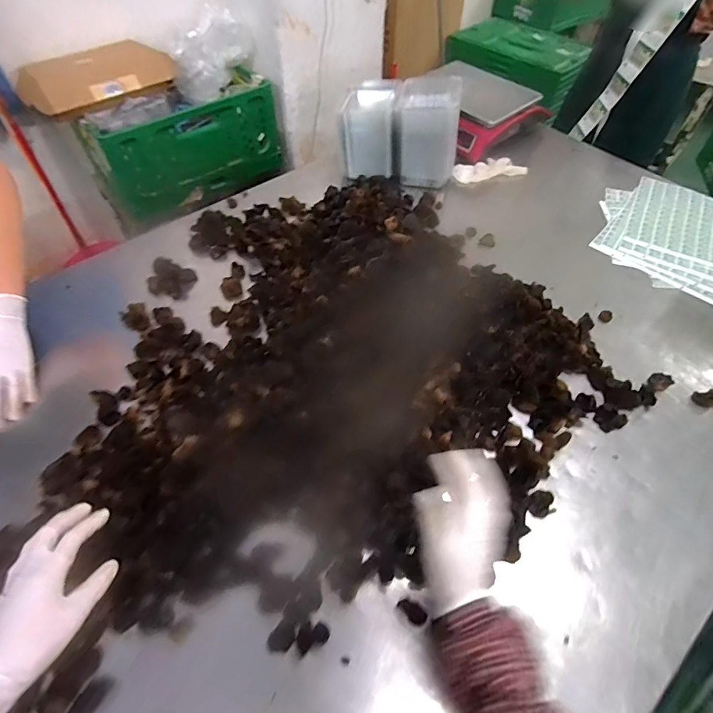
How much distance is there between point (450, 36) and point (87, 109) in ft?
5.334

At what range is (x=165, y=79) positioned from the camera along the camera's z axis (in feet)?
4.287

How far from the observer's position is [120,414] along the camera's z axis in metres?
0.671

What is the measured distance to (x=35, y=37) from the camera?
127.4 cm

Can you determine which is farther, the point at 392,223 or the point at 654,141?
the point at 654,141

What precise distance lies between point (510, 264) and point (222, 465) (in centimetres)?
68.3

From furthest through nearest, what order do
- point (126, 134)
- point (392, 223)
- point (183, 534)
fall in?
point (126, 134), point (392, 223), point (183, 534)

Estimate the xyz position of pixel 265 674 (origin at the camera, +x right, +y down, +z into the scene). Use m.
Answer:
(-0.104, 0.361, 0.492)

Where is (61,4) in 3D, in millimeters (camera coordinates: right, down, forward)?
(-879, -1047, 1290)

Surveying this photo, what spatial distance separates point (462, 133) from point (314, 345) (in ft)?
2.442

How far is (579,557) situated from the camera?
1.831ft

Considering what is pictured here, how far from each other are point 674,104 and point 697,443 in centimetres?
153.1

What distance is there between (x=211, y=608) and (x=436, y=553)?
29.3cm

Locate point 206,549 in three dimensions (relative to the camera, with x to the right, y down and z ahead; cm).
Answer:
(-19.2, 24.7, 55.3)

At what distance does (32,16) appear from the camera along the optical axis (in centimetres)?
124.7

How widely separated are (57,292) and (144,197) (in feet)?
2.274

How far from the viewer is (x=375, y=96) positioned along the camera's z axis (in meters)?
1.051

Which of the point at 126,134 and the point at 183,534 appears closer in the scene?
the point at 183,534

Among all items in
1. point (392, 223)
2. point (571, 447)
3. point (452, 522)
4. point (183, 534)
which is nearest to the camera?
point (452, 522)

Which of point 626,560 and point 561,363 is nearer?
point 626,560

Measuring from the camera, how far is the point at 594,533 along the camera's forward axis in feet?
1.911

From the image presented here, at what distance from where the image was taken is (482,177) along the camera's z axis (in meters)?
1.074

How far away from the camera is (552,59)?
195.0 centimetres
